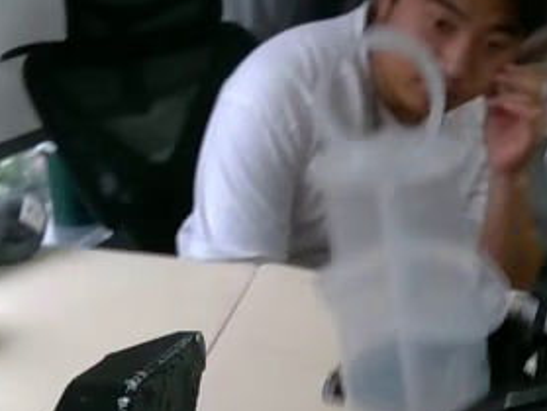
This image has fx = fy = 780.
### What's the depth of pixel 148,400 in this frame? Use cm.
Its depth is about 7.9 cm.

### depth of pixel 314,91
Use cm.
Depth: 95.2 cm.

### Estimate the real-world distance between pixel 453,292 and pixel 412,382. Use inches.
It's about 1.0 in.

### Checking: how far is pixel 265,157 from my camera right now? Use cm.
I'd say 94.5 cm.

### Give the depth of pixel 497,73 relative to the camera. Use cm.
It's about 94.0 cm away.

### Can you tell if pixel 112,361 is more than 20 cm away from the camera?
no

